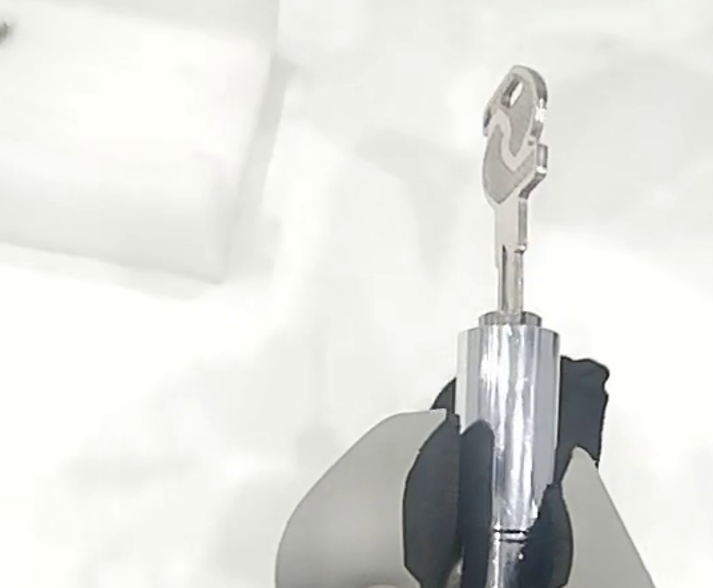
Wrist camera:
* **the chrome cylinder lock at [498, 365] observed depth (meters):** 0.114
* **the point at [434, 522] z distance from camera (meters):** 0.098
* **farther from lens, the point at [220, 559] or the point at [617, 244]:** point at [617, 244]
